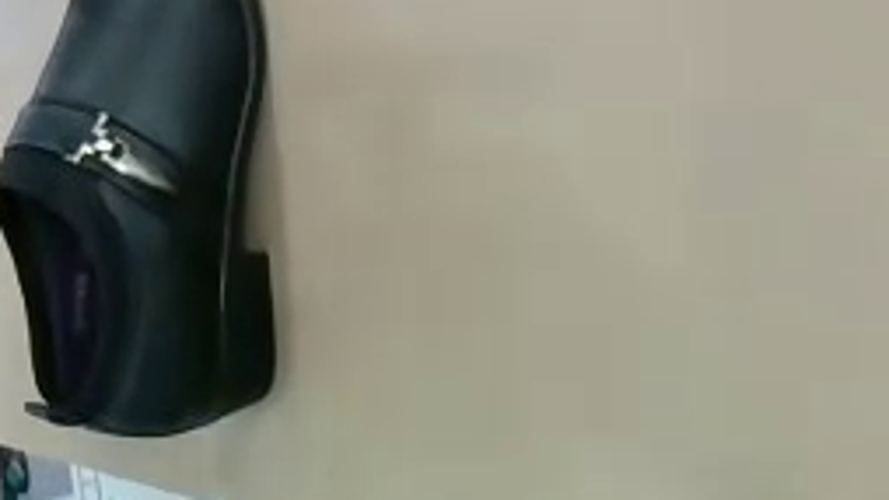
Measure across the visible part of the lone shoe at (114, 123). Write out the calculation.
Real size ~ 10.4 cm
Edges: (12, 127), (257, 118)
Size in the image = sqrt((257 - 12)**2 + (127 - 118)**2) = 245 px
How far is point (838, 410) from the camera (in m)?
0.37
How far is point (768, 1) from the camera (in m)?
0.35
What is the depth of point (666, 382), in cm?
40.9
